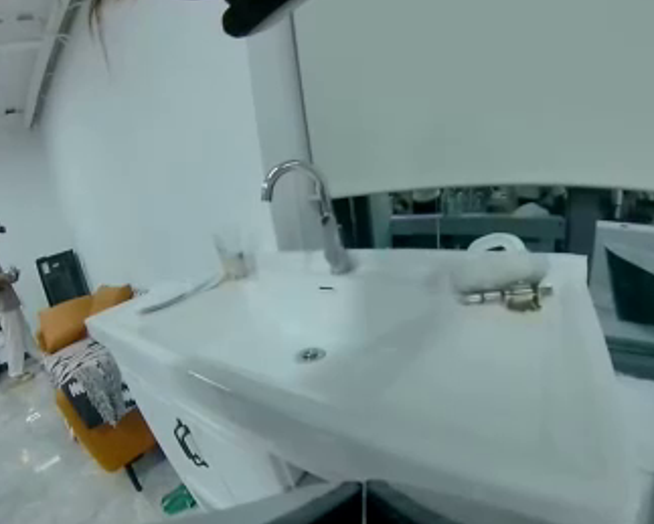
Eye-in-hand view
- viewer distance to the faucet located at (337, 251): 65.3 centimeters
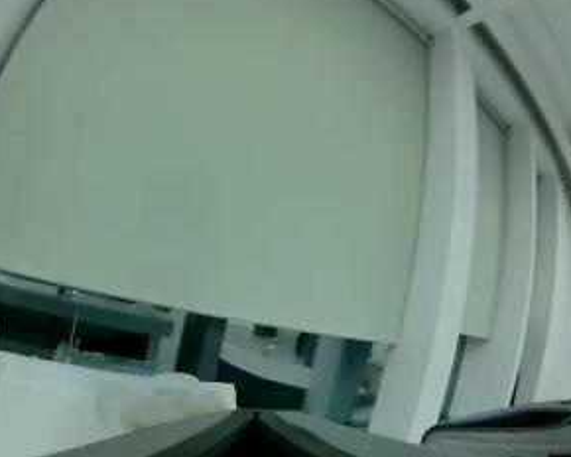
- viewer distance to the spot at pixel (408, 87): 133.3 centimeters
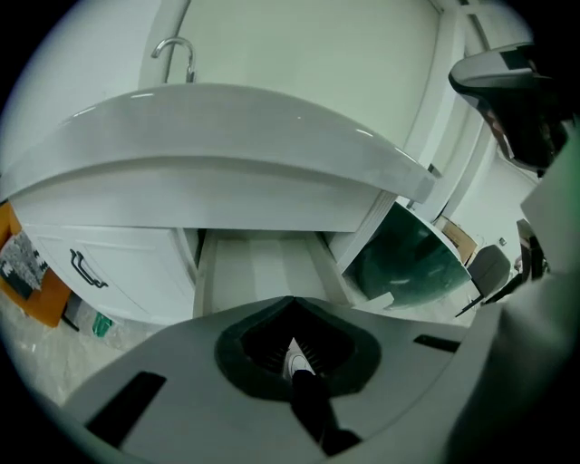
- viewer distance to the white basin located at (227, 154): 8.5 centimeters
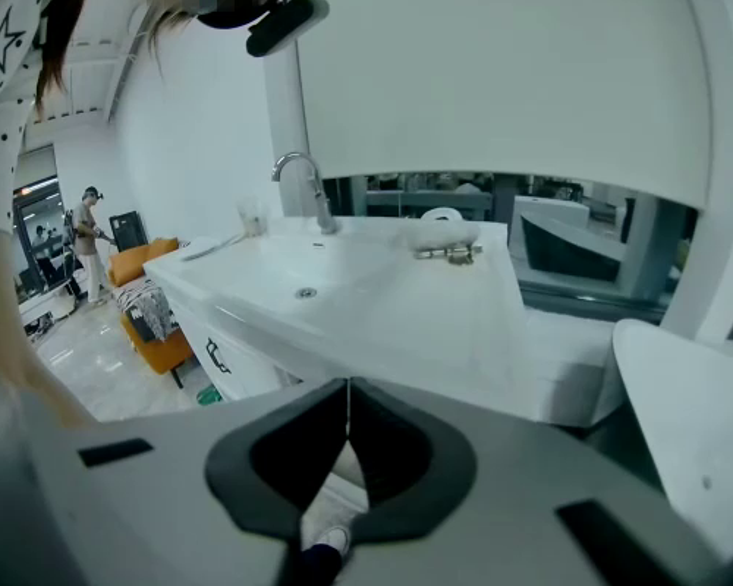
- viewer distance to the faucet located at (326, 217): 59.9 centimeters
